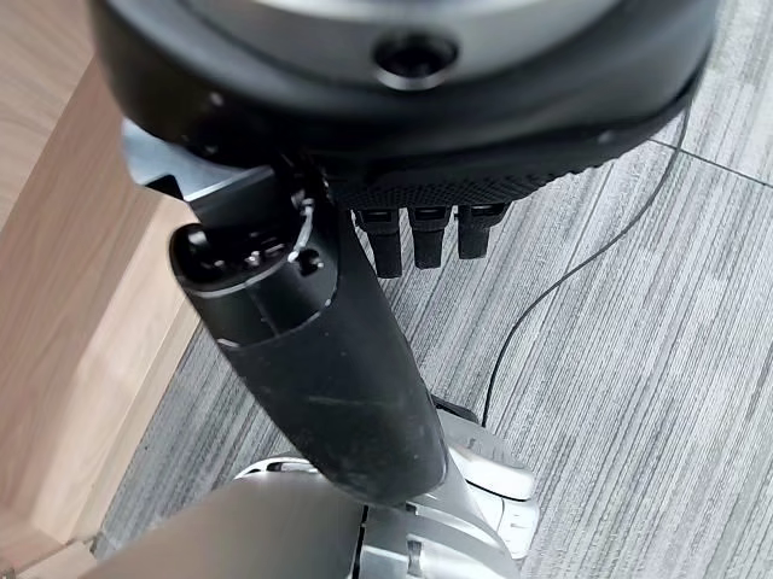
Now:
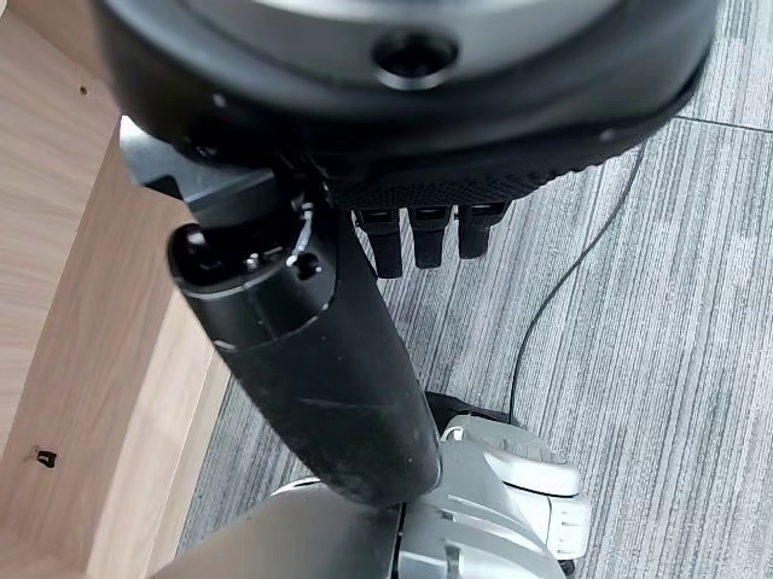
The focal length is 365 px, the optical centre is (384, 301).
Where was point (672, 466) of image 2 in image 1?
[609, 480]
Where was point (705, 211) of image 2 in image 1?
[687, 248]
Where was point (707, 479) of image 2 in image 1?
[638, 496]
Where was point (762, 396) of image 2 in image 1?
[701, 429]
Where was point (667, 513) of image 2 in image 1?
[596, 522]
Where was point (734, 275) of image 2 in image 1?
[700, 313]
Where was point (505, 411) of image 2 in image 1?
[468, 408]
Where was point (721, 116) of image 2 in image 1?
[720, 158]
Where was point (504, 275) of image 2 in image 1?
[489, 276]
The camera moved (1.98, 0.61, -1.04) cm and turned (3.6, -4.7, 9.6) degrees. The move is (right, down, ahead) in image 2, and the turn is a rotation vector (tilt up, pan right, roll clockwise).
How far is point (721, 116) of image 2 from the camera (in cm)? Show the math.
Same point in image 1: (720, 158)
Lens distortion: small
Corrected for the turn = (720, 158) rotated by (-3.6, 4.7, -9.6) degrees = (740, 115)
Shift in x = 740 − 721 = 19 px
Pixels from centre = 740 − 384 = 356 px
Depth = (focal length × move right − pixels from centre × move ahead) / shift = (365 × 1.98 − 356 × (-1.04)) / 19 = (722.7 − (-370.24)) / 19 = 1092.94 / 19 = 57.5 cm
